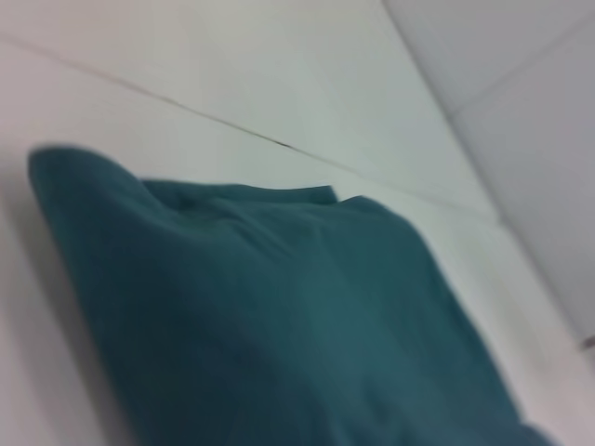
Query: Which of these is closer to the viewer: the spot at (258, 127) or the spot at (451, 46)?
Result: The spot at (258, 127) is in front.
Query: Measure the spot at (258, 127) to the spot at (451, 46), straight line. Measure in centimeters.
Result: Looks like 56.7 cm.
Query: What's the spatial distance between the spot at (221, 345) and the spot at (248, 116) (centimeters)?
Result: Around 25.6 cm, point to point.
